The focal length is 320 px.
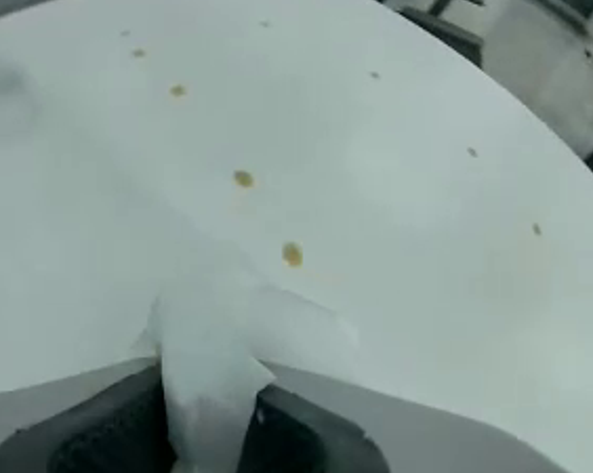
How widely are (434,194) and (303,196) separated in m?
0.093

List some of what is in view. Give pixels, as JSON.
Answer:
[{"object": "crumpled white tissue", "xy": [221, 337]}]

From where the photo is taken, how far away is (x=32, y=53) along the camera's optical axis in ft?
0.630

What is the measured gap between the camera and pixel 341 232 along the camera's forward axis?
182 mm

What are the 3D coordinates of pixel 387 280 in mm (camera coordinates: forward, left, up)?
(176, -49, -23)

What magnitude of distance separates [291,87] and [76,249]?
19.5cm

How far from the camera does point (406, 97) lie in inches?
10.56

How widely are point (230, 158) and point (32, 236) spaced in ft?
0.408

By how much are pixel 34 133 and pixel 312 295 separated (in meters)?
0.204

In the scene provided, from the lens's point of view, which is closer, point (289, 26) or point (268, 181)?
point (268, 181)

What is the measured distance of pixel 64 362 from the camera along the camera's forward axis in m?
0.111

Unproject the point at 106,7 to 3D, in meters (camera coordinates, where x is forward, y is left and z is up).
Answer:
(0.249, 0.192, 0.252)

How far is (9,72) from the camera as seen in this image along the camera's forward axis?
0.575 feet

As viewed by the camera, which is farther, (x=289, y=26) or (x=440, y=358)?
(x=289, y=26)

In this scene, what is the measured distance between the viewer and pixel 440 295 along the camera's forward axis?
0.591 ft

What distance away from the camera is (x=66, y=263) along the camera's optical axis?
0.130 m

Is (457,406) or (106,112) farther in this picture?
(106,112)

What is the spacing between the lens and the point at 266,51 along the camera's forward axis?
0.842 ft
